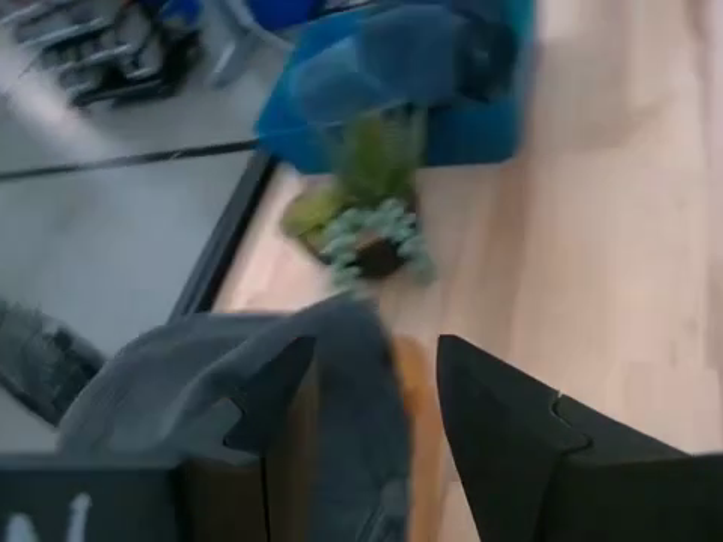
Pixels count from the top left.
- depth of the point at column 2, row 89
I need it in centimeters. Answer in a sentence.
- The depth of the point at column 2, row 89 is 426.3 cm.
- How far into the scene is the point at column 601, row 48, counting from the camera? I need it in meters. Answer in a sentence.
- From the lens, the point at column 601, row 48 is about 0.458 m away.
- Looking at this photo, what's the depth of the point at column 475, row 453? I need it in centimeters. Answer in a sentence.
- From the lens, the point at column 475, row 453 is about 8.5 cm away.
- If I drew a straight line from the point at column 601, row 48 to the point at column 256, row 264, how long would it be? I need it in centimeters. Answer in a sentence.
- The segment joining the point at column 601, row 48 and the point at column 256, row 264 has a length of 37.9 cm.
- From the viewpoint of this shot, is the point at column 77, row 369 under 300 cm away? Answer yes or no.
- Yes
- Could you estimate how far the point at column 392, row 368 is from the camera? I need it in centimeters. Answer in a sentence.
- The range from the camera to the point at column 392, row 368 is 23.9 cm.
